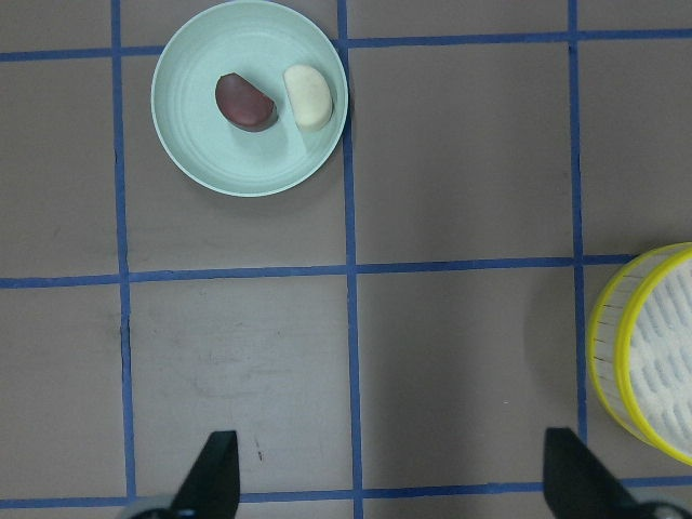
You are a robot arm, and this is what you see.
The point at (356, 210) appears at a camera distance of 53.0 cm.
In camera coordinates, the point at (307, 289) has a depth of 52.9 cm.
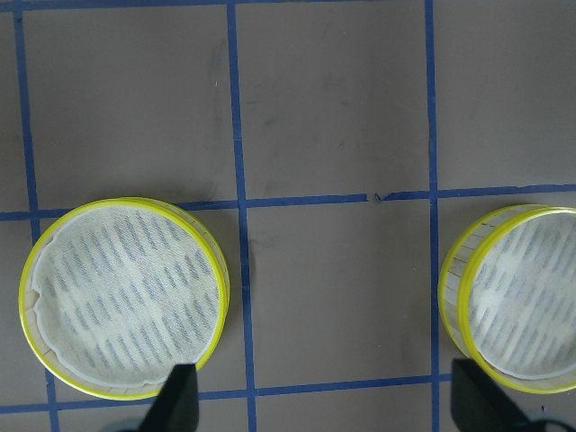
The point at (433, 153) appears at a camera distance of 51.4 cm.
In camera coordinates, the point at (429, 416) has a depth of 54.5 cm.
